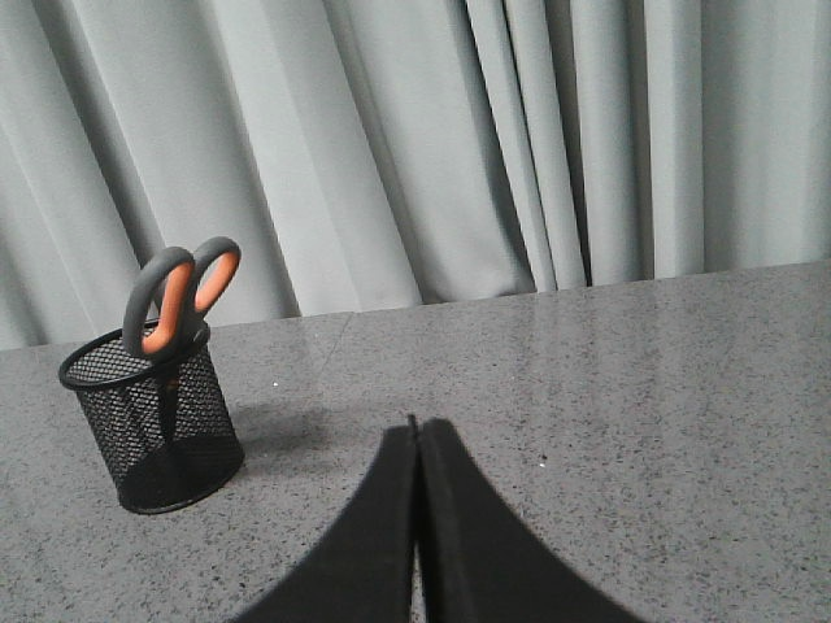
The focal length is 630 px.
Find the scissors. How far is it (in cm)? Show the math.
Pixel: (186, 301)
Opposite edges: (142, 357), (202, 244)
Size in the image = √((202 − 142)² + (357 − 244)²) = 128 px
Physical size ≈ 6.9 cm
Distance from the camera = focal length × physical size ÷ size in the image = 630 × 6.9 ÷ 128 = 34.0 cm
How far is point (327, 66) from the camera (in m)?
0.57
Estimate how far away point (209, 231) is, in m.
0.64
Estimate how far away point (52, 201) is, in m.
0.63
